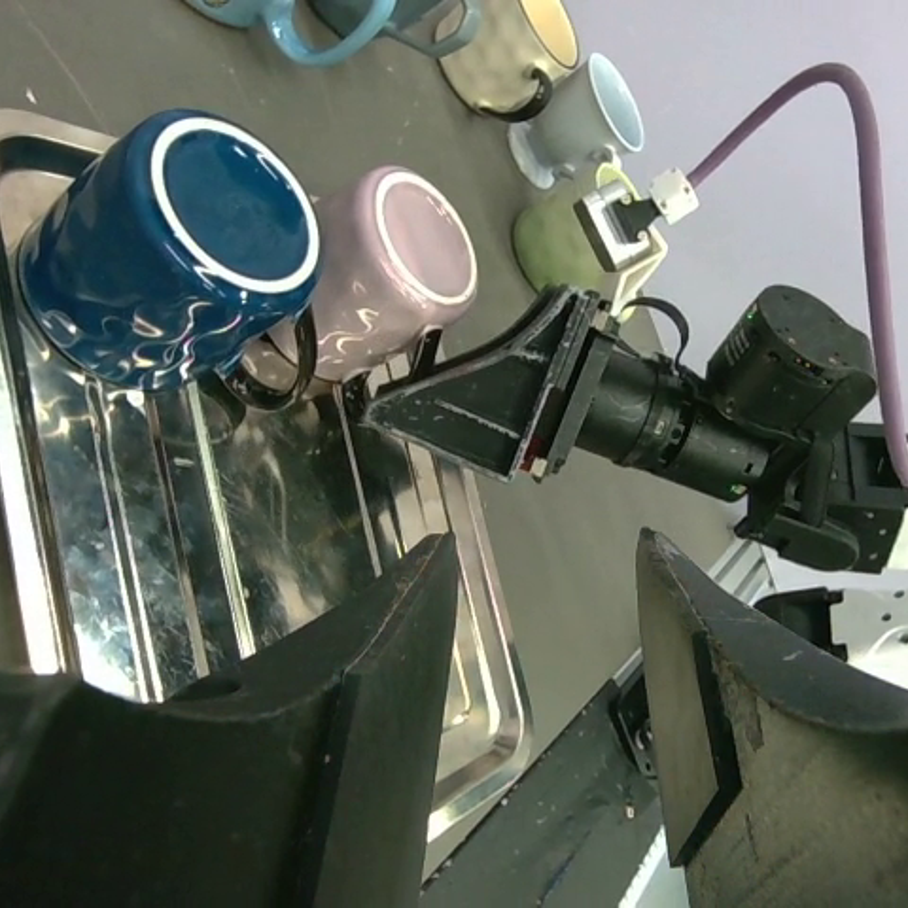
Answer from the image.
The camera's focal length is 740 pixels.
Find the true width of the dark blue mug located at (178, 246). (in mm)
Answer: 110 millimeters
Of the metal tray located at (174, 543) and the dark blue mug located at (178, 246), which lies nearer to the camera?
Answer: the dark blue mug
